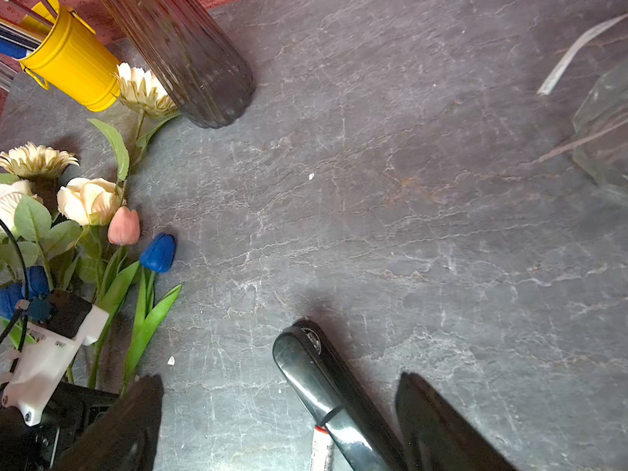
Question: How much more must the gripper move forward for its fingers to be level with the pink tulip seen at x=123, y=223 (inches)?
Answer: 10.6 inches

Question: How much more must the gripper move forward for its fingers to be level with the blue tulip seen at x=159, y=251 (inches)?
Answer: 9.1 inches

Question: State the lateral offset of the pink tulip seen at x=123, y=223 with respect to the gripper tips. In inches, please.
Answer: left 7.5 inches

